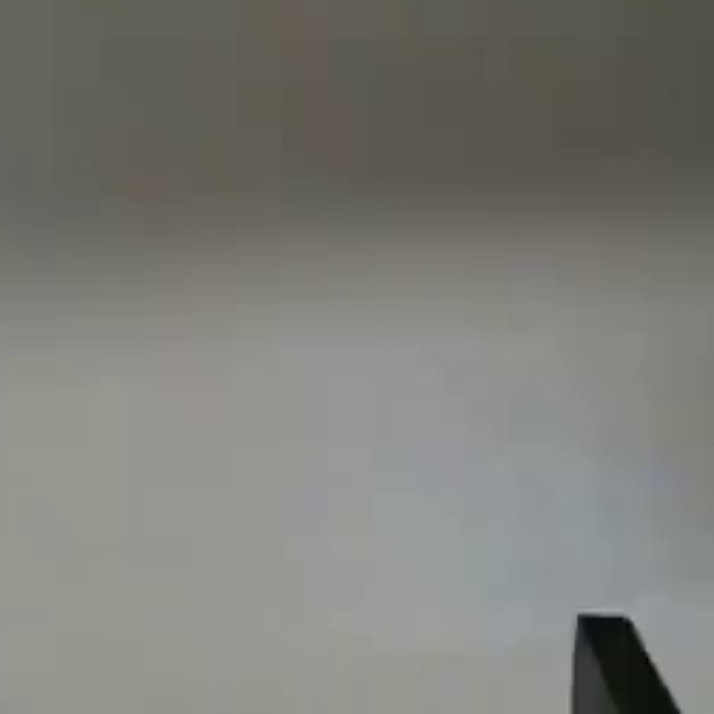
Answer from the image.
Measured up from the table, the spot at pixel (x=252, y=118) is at 0.0cm.
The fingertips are 30.4cm off the table.
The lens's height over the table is 45.3cm.
